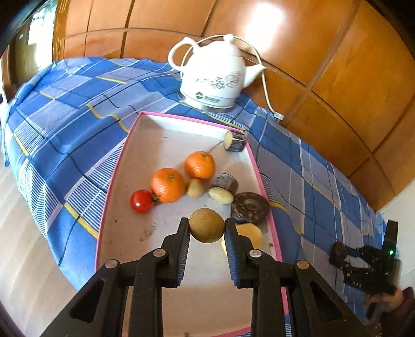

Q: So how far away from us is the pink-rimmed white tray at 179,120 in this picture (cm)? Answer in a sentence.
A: The pink-rimmed white tray at 179,120 is at a depth of 25.0cm.
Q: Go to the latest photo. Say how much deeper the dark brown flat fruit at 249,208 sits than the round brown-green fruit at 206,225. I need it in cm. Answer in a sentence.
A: Measured from the camera, the dark brown flat fruit at 249,208 sits behind the round brown-green fruit at 206,225 by 7.8cm.
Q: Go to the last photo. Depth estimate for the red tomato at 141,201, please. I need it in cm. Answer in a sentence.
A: As far as I can tell, the red tomato at 141,201 is 15.2cm from the camera.
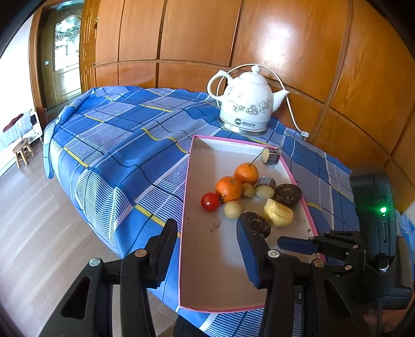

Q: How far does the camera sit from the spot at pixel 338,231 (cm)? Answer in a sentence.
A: From the viewpoint of this photo, the spot at pixel 338,231 is 14.2cm away.
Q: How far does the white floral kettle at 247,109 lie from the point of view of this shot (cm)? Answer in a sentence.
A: Seen from the camera, the white floral kettle at 247,109 lies at a depth of 36.7cm.
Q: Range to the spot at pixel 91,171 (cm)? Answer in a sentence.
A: The distance between the lens and the spot at pixel 91,171 is 23.4cm.
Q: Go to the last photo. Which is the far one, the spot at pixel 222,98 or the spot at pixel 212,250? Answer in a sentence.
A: When the spot at pixel 222,98 and the spot at pixel 212,250 are compared by camera distance, the farther is the spot at pixel 222,98.
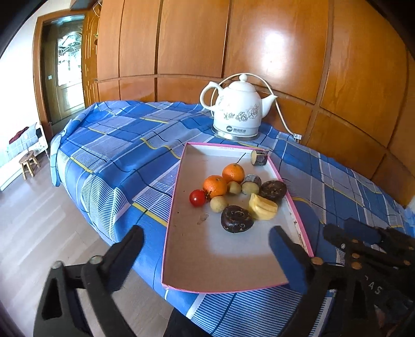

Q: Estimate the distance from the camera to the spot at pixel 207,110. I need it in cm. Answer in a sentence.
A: The spot at pixel 207,110 appears at a camera distance of 64.6cm.
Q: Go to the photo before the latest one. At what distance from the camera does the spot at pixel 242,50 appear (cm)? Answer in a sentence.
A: The depth at the spot at pixel 242,50 is 42.4cm.
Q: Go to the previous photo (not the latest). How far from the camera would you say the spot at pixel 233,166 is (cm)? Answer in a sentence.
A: From the lens, the spot at pixel 233,166 is about 30.1cm away.
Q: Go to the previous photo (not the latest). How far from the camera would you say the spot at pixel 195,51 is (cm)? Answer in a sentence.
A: In camera coordinates, the spot at pixel 195,51 has a depth of 49.9cm.
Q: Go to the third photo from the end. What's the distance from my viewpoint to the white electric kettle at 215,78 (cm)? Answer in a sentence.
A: The z-distance from the camera to the white electric kettle at 215,78 is 28.4cm.
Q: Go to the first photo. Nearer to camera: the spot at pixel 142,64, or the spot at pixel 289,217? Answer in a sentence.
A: Of the spot at pixel 142,64 and the spot at pixel 289,217, nearest the camera position is the spot at pixel 289,217.
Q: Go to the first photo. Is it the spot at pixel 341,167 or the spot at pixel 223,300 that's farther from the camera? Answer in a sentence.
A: Measured from the camera, the farther of the spot at pixel 341,167 and the spot at pixel 223,300 is the spot at pixel 341,167.
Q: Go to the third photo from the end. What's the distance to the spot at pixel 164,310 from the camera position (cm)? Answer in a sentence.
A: Looking through the camera, the spot at pixel 164,310 is about 11.1cm away.
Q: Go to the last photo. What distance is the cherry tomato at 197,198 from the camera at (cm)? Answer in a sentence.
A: The camera is separated from the cherry tomato at 197,198 by 23.4cm.
